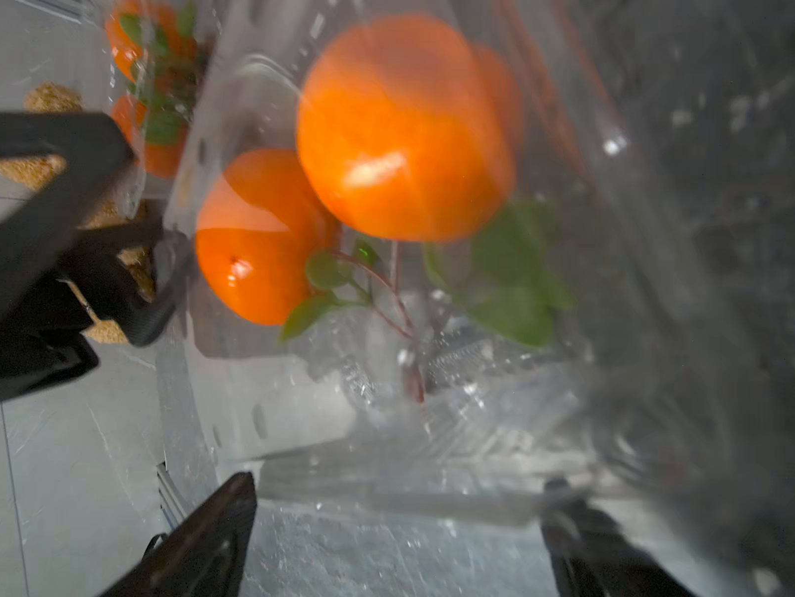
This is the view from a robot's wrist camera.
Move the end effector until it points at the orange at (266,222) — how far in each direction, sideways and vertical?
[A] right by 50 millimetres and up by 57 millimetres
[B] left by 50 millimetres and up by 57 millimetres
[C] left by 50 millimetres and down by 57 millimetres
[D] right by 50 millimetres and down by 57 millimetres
B
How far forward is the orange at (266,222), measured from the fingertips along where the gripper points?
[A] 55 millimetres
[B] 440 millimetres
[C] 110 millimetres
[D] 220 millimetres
A
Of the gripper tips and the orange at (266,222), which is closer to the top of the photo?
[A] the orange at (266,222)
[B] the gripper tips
A
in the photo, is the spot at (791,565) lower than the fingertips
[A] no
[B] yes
B
